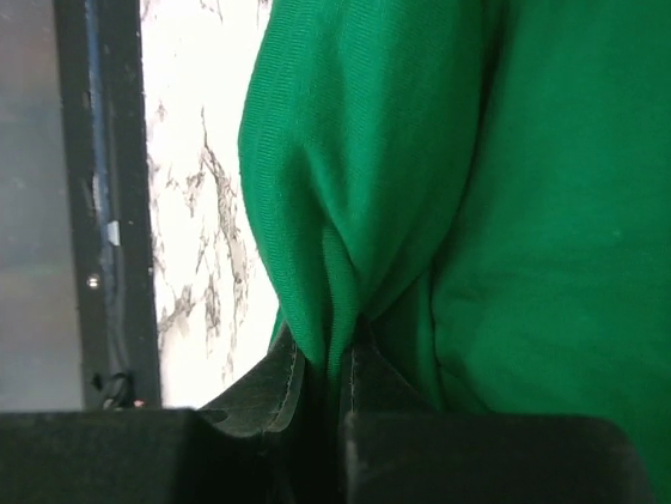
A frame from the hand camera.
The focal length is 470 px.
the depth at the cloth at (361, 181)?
about 101 mm

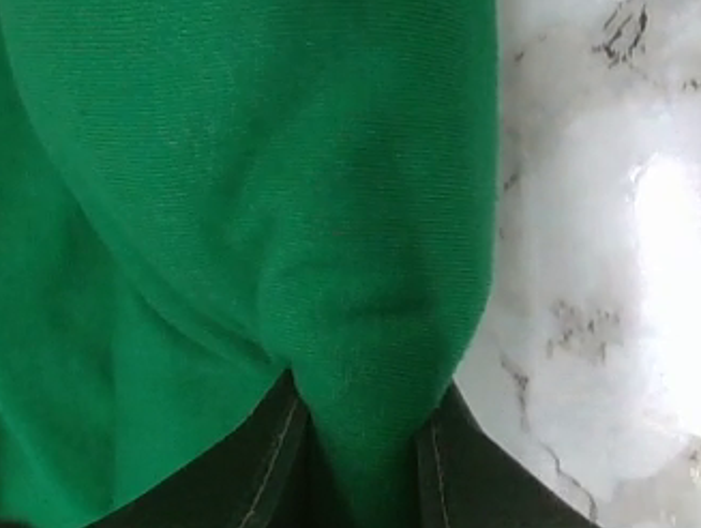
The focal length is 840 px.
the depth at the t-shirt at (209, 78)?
about 122 mm

